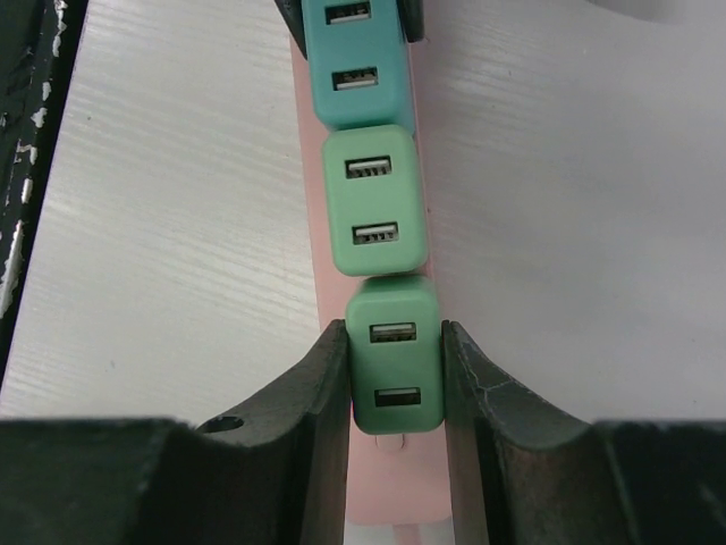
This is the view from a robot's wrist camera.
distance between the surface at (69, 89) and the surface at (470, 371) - 229 millimeters.
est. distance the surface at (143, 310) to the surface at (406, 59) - 165 millimeters.
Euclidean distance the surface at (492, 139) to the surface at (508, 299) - 67 millimeters.
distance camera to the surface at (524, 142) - 198 millimeters.
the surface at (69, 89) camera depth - 233 millimeters.
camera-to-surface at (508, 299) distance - 203 millimeters.
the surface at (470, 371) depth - 98 millimeters.
